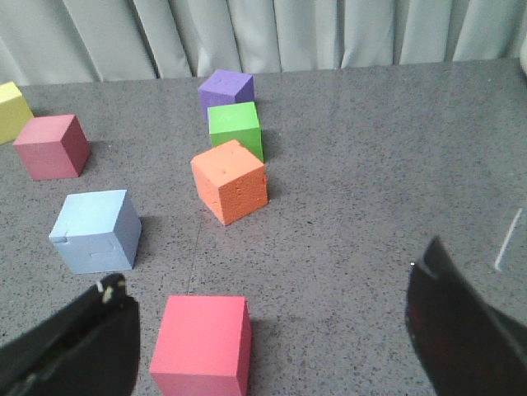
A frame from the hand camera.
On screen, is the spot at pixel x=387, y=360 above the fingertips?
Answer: no
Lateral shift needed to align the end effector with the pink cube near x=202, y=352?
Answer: 4.6 cm left
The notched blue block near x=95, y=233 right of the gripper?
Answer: no
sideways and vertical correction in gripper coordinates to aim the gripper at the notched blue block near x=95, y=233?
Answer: 16.0 cm left and 10.3 cm down
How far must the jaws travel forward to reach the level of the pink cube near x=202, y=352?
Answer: 13.2 cm
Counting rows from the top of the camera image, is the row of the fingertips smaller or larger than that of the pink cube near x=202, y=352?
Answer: smaller
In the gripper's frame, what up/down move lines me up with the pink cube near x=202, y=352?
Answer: 14.0 cm down
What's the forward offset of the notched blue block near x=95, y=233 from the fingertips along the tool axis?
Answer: 24.6 cm
